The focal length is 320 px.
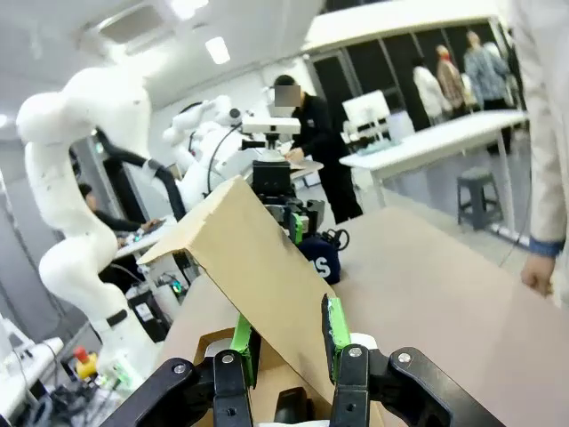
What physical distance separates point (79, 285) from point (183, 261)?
66.67 inches

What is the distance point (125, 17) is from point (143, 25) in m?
0.295

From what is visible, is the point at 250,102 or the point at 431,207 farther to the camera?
the point at 250,102

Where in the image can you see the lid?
[259,258]

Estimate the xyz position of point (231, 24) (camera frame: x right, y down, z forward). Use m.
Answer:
(-0.608, -2.247, 3.179)

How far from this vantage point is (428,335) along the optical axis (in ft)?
1.201

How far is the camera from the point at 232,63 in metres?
4.655

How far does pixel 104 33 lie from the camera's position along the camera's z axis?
83.13 inches

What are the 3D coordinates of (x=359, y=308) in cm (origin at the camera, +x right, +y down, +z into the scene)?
(11.7, 13.6, 48.4)

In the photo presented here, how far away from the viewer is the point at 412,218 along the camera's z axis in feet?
2.440

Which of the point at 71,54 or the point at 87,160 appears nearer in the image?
the point at 71,54

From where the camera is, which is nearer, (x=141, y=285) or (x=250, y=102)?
(x=141, y=285)

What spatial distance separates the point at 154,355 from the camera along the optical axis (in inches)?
28.25

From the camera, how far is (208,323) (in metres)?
0.607

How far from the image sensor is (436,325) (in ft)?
1.236

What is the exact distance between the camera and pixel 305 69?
5.502 m

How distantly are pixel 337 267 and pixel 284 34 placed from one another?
14.951ft

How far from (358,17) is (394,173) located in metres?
5.184
